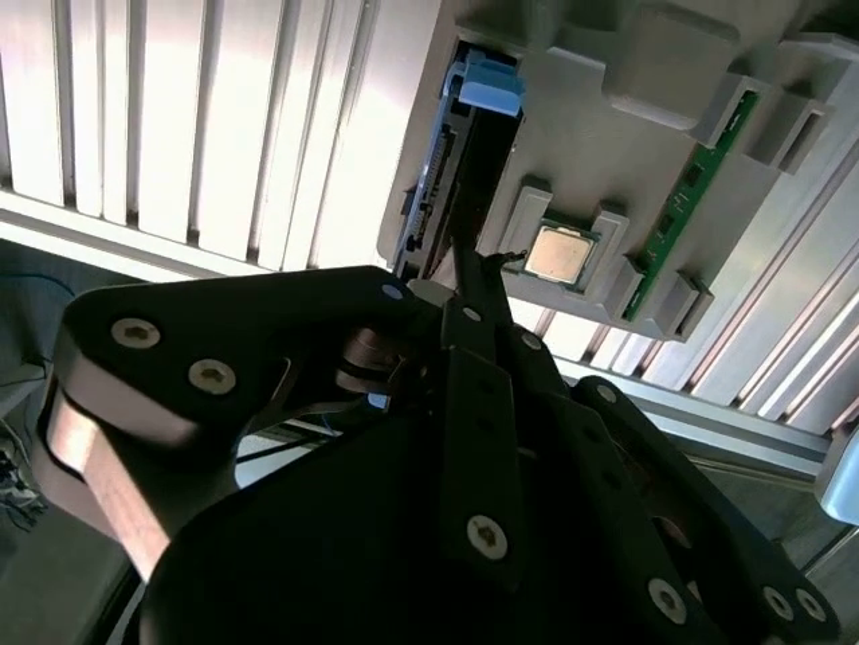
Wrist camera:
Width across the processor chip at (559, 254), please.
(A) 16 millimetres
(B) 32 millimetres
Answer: B
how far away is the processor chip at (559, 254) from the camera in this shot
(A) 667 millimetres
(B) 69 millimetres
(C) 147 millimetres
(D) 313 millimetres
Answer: D
